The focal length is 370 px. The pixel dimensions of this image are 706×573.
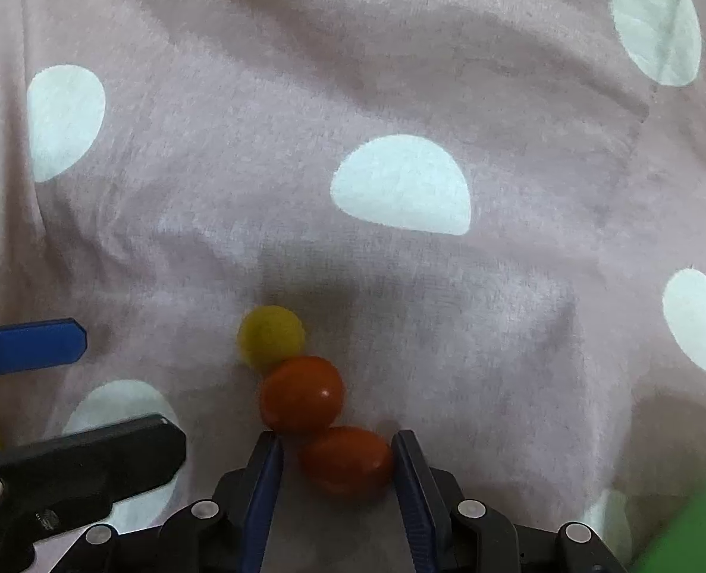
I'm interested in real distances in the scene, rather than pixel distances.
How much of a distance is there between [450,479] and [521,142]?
16.2 centimetres

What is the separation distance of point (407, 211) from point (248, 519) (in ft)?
0.465

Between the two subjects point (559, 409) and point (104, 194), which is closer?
point (559, 409)

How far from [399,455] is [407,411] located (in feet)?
0.081

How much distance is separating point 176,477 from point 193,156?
14.6 cm

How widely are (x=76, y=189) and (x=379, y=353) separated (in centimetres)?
17.4

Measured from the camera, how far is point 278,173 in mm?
166

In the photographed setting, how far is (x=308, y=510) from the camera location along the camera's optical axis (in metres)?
0.106

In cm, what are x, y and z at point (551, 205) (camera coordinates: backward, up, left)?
(-17.5, 4.8, -10.6)

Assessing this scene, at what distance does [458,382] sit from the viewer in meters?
0.122

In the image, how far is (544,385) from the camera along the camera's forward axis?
0.352 ft

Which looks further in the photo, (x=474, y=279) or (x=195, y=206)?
(x=195, y=206)

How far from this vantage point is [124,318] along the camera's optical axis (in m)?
0.156

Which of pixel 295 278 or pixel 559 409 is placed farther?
pixel 295 278

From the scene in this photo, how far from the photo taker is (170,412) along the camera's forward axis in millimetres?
129

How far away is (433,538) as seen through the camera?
0.209 feet

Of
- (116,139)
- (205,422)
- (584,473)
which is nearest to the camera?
(584,473)

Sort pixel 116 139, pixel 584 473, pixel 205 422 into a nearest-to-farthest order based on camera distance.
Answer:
pixel 584 473 < pixel 205 422 < pixel 116 139

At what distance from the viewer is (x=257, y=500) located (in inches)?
2.95

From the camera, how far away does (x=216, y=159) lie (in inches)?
6.42

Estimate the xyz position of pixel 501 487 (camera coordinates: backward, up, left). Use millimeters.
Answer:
(-93, -59, -47)

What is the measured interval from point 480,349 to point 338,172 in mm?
105

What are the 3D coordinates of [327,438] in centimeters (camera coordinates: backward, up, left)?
(-10.5, -4.7, 0.8)
